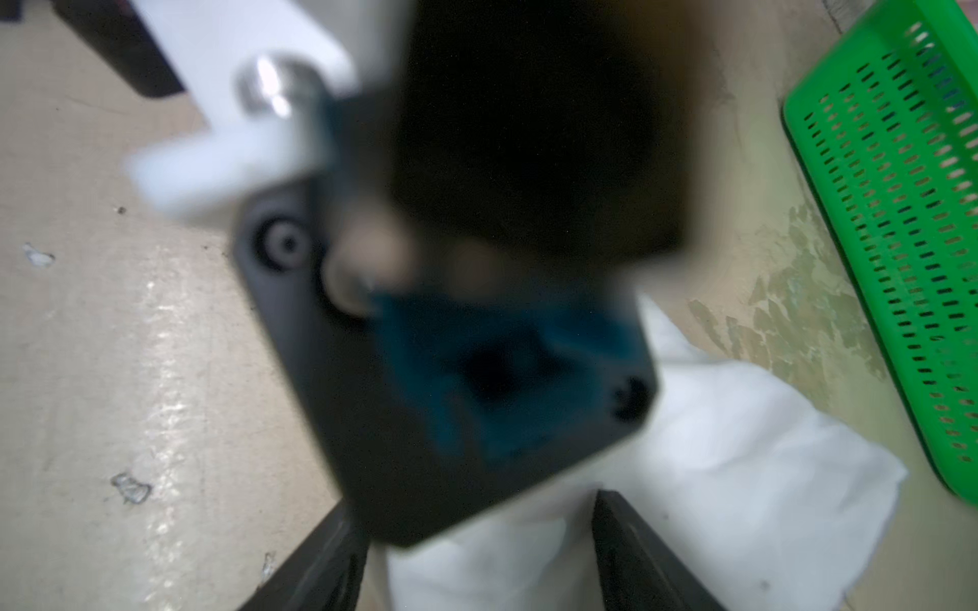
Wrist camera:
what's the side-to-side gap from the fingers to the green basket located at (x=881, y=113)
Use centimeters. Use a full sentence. Measured sideways from the fingers, the position of the green basket located at (x=881, y=113) is 25.3 cm to the right.
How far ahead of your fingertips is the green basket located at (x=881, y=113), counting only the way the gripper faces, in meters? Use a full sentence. To be level with the green basket located at (x=881, y=113), the gripper must still advance 0.187 m.
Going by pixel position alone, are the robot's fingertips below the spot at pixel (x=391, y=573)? No.
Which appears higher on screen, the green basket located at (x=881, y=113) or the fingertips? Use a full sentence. In the photo, the green basket located at (x=881, y=113) appears higher than the fingertips.
